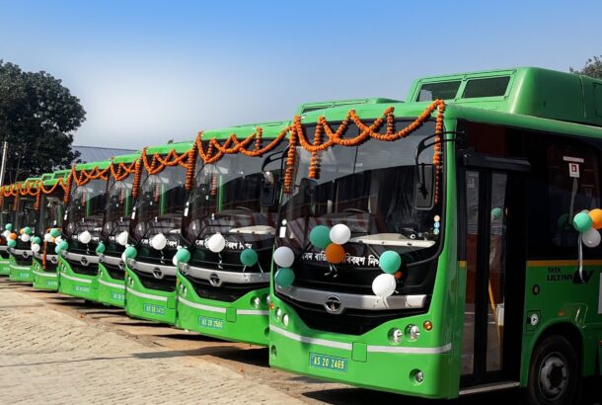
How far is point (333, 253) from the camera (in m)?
8.109
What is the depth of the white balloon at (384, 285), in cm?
764.5
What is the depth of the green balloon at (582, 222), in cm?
905.5
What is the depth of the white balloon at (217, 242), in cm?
1123.0
